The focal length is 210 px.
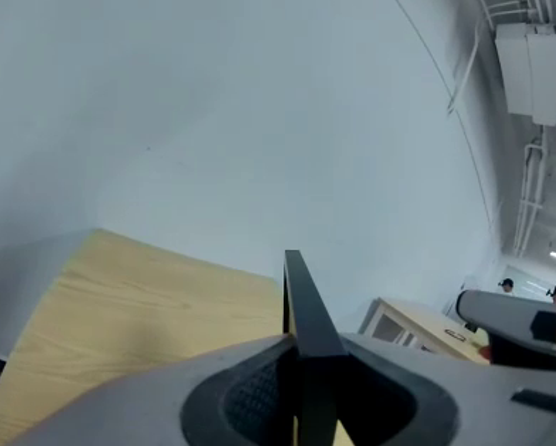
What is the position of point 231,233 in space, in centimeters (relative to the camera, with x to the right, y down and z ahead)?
(-14.7, 3.4, 68.2)

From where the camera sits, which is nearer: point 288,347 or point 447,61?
point 288,347

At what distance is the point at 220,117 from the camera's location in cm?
56.4

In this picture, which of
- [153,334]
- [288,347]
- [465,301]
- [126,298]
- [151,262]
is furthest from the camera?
[151,262]

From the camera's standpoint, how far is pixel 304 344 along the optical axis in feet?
0.273

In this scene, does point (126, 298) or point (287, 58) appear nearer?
point (126, 298)

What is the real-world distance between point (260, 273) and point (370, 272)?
25.69 inches

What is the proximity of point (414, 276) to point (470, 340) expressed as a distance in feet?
1.971

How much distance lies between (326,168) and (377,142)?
305 millimetres

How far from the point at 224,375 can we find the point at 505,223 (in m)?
5.233

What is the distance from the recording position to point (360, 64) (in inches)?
27.01

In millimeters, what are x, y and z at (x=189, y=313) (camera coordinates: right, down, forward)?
(-178, 176, 397)

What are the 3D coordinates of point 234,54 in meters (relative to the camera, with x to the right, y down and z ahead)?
(-0.135, -0.472, 0.518)

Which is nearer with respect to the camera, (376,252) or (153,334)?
(153,334)

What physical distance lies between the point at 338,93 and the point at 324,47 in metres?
0.170

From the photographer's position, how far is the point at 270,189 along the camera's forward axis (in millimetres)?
694

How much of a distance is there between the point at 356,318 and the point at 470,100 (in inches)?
73.04

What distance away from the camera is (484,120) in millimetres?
1332

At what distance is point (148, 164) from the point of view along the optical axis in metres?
0.521

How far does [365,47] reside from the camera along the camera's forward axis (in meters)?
0.667

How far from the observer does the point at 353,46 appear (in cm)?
64.8

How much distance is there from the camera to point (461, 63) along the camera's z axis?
969 mm

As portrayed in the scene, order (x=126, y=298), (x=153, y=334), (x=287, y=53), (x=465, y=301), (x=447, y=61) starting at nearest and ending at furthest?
(x=465, y=301) < (x=153, y=334) < (x=126, y=298) < (x=287, y=53) < (x=447, y=61)
